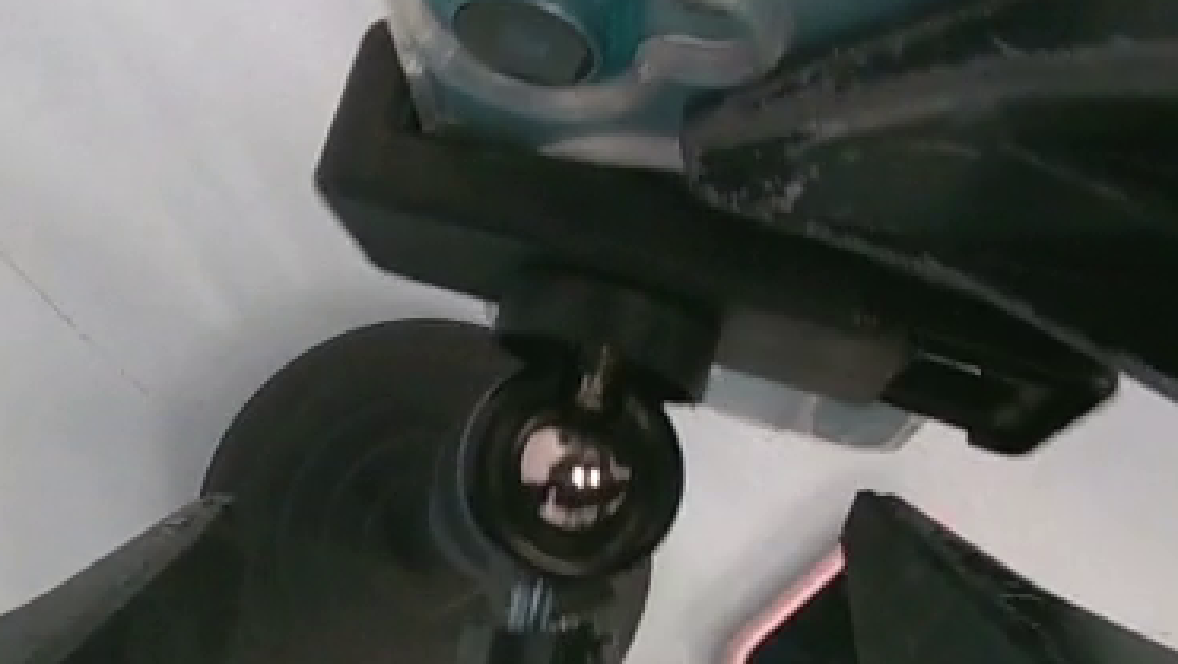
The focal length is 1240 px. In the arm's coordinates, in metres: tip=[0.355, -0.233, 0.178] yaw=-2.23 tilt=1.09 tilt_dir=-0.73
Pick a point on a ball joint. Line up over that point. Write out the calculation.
Ball joint: at (579, 471)
Spot straight below the gripper: (542, 498)
Error right in the image ≈ 0.005 m
Error up in the image ≈ 0.004 m
Image right, in the arm's axes = (cos(yaw), sin(yaw)) = (cos(-2.23), sin(-2.23)) = (-0.612, -0.790)
Image up, in the arm's axes = (-sin(yaw), cos(yaw)) = (0.790, -0.612)
Move = error right * image right + error up * image up = 0.005 * (-0.612, -0.790) + 0.004 * (0.790, -0.612) = (0.000, -0.006) m
Target = tip + move = (0.355, -0.233) + (0.000, -0.006) = (0.355, -0.239) m
Length of the move = sqrt(0.000^2 + (-0.006)^2) = 0.006 m
Lined up already (within 0.02 m)? 0.006 < 0.02, so yes
